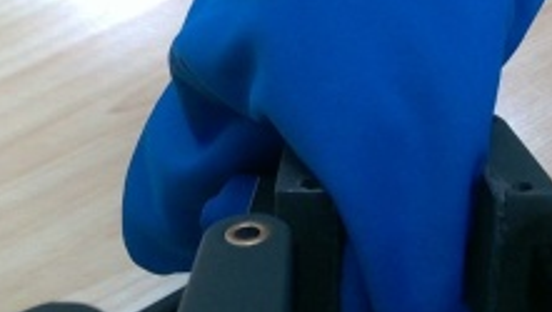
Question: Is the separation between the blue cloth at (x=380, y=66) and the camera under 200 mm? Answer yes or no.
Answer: Yes

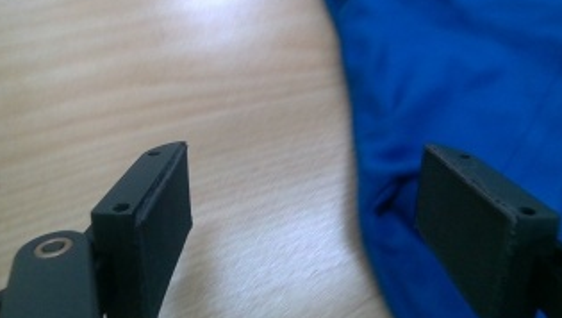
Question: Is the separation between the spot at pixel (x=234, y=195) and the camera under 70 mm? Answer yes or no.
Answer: No

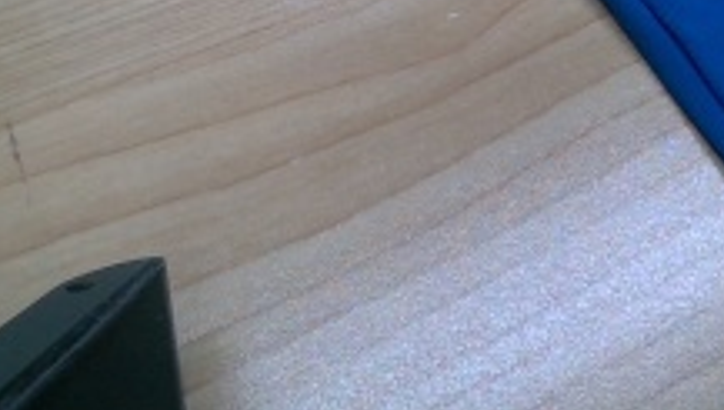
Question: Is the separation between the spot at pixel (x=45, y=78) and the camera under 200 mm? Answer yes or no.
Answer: Yes

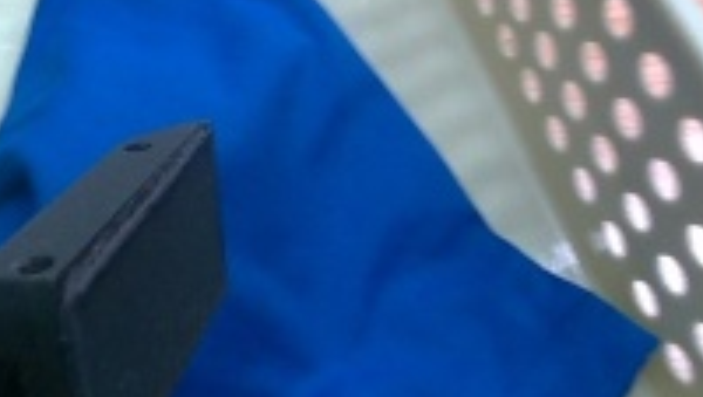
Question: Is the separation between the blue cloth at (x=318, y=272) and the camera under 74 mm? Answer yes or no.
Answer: No

